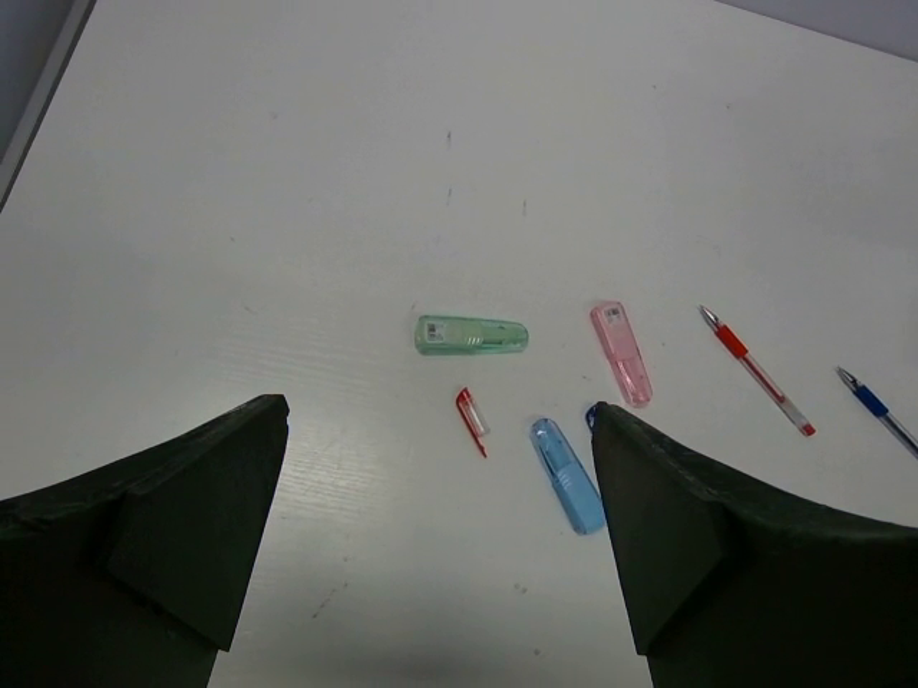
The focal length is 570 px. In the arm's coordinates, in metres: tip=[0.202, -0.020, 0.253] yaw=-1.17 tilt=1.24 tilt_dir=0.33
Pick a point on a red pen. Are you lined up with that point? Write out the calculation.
Red pen: at (722, 330)
Where the gripper would land if it went straight down: (367, 496)
Gap right in the picture ≈ 0.282 m
Gap up in the picture ≈ 0.143 m
Picture right, in the arm's axes = (cos(yaw), sin(yaw)) = (cos(-1.17), sin(-1.17)) = (0.390, -0.921)
Picture up, in the arm's axes = (-sin(yaw), cos(yaw)) = (0.921, 0.390)
Move = gap right × picture right + gap up × picture up = 0.282 × (0.390, -0.921) + 0.143 × (0.921, 0.390) = (0.242, -0.204) m
Target = tip + move = (0.202, -0.020) + (0.242, -0.204) = (0.444, -0.224) m
Length of the move = √(0.242² + (-0.204)²) = 0.317 m
Lined up (within 0.02 m)? 0.317 ≥ 0.02, so no
